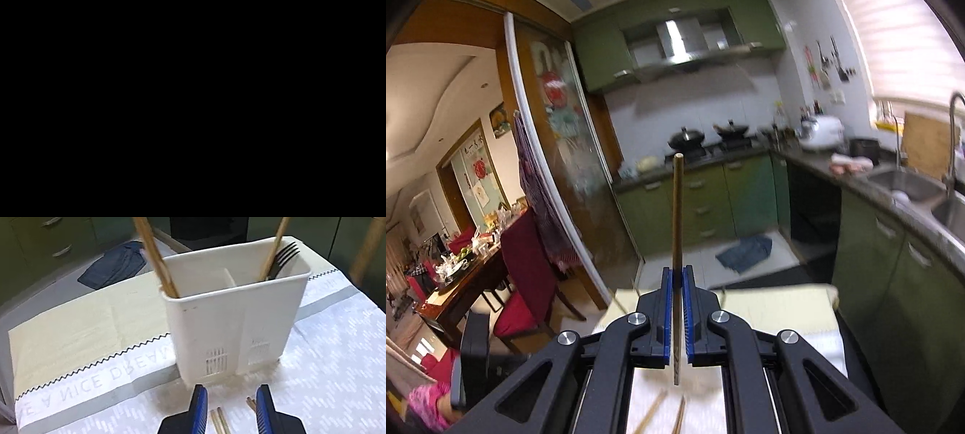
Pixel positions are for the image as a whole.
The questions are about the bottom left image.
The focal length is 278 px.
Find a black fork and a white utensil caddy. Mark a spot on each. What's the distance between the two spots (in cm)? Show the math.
Black fork: pixel (285, 258), depth ≈ 28.6 cm
White utensil caddy: pixel (233, 319), depth ≈ 26.6 cm
Difference in the image plane ≈ 8.6 cm
Depth difference = 28.6 − 26.6 = 2.0 cm
Distance = √(difference in the image plane² + depth difference²) = √(8.6² + 2.0²) = 8.8 cm
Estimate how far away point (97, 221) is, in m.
1.532
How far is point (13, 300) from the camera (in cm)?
134.9
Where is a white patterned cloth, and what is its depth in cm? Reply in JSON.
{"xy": [346, 392], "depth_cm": 34.8}
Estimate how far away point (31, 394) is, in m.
0.314
